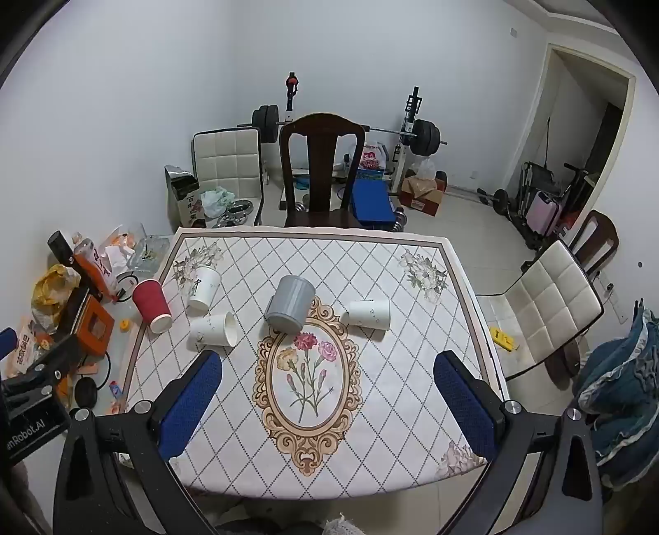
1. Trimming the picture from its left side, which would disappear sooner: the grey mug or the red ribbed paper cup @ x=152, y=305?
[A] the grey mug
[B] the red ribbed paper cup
B
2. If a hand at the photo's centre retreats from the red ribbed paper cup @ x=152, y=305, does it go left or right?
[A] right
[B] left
A
